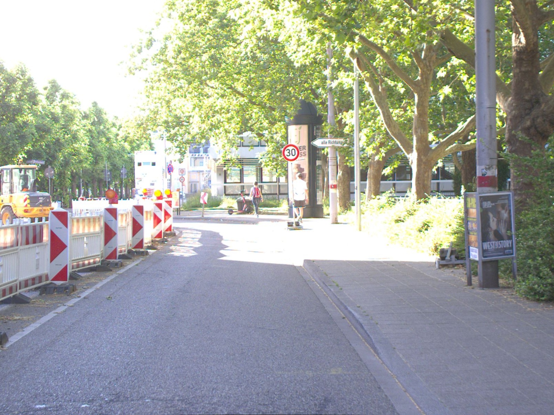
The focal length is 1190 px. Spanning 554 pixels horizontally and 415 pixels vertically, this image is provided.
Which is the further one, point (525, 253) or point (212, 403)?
point (525, 253)

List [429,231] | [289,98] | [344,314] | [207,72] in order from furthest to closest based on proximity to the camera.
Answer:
1. [207,72]
2. [289,98]
3. [429,231]
4. [344,314]

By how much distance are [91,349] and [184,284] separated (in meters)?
8.07

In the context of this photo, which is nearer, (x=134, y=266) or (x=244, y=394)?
(x=244, y=394)

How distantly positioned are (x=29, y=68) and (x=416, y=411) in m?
64.6

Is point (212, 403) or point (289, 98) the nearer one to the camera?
point (212, 403)

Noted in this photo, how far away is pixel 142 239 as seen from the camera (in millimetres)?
27438

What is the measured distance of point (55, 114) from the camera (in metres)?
77.2

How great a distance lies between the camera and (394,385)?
9325mm

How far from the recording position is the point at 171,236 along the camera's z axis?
33.5 metres

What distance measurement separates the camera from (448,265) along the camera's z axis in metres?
19.4

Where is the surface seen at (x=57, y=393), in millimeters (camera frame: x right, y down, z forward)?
(-1672, 1410, 9025)

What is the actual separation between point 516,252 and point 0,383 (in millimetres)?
8183

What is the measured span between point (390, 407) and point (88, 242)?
12720mm

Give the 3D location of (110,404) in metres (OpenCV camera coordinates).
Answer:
(-1.21, 1.42, 8.61)

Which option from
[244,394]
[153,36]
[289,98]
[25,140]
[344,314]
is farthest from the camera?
[25,140]

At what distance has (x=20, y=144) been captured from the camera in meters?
67.4

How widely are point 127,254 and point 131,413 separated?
1508 centimetres

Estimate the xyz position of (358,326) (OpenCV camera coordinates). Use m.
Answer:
(0.93, 1.34, 13.49)

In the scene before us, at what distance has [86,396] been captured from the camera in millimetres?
8862

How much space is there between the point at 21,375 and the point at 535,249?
8.31 meters

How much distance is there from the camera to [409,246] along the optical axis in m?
27.6

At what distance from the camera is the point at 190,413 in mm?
8298
